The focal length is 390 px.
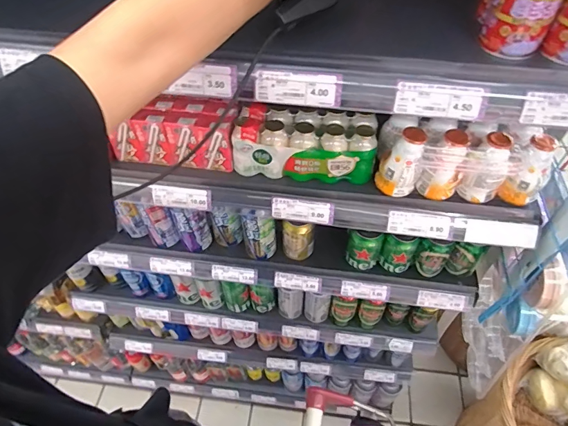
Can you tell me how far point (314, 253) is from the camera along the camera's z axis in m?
0.826

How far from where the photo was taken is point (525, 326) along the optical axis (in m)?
0.691

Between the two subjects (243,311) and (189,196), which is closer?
(189,196)

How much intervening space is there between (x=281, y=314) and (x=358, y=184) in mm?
520

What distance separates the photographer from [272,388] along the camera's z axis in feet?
4.763

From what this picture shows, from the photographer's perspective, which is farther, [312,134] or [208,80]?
[312,134]

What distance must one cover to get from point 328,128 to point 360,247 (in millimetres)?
271

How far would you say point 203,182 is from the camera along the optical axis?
0.635 meters

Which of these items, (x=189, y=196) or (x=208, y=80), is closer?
(x=208, y=80)

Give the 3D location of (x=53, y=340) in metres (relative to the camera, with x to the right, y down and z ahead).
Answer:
(-0.828, 0.459, 1.424)

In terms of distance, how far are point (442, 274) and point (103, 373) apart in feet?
4.446

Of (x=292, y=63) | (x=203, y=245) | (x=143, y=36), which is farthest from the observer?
(x=203, y=245)

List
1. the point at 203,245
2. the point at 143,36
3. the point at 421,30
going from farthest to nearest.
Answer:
the point at 203,245 → the point at 421,30 → the point at 143,36

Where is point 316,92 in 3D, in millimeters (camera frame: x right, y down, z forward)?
(37, -137, 447)

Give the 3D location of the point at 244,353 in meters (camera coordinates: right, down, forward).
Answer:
(-0.126, 0.449, 1.263)

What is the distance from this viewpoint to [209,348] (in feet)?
4.177

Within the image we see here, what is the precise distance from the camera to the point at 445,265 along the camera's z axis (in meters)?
0.781

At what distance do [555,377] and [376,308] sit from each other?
0.573 m

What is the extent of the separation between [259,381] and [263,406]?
0.403ft

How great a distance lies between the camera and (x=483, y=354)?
2.913 ft

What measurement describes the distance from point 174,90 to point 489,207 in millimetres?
470

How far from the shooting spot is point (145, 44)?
1.046 feet

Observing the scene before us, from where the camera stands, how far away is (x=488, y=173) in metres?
0.547
